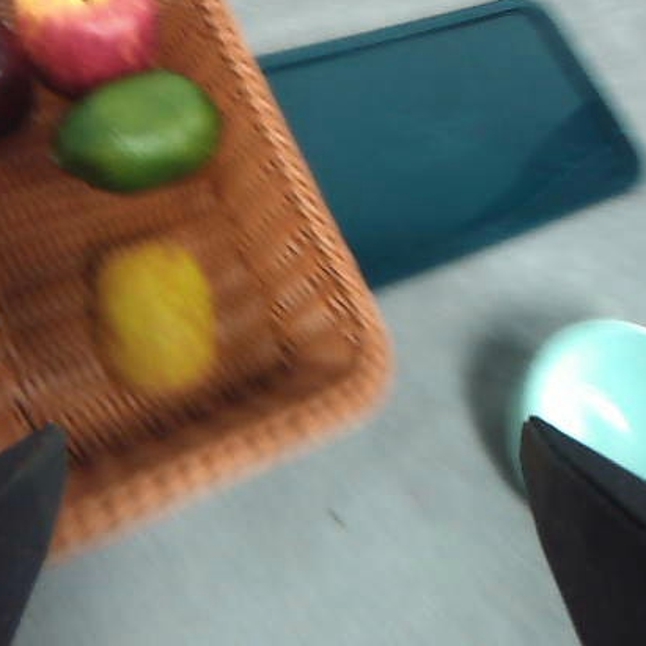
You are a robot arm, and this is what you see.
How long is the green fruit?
8.1 cm
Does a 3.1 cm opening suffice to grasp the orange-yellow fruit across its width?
no
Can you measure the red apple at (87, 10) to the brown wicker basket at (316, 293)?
17.5 cm
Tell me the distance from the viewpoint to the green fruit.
34.3 cm
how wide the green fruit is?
5.5 cm
